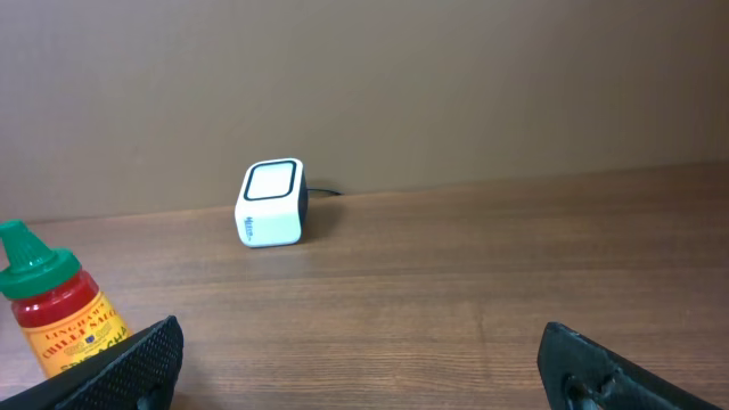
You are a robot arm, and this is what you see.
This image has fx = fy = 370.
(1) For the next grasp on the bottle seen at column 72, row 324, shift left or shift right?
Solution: Left
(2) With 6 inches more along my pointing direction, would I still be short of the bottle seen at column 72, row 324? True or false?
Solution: False
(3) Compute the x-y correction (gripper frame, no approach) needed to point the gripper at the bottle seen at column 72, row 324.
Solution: Left by 7.3 inches and down by 3.8 inches
